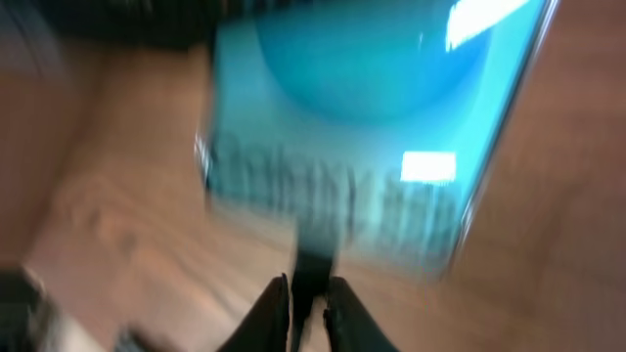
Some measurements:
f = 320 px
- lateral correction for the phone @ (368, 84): right
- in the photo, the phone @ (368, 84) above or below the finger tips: above
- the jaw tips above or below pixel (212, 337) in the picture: above
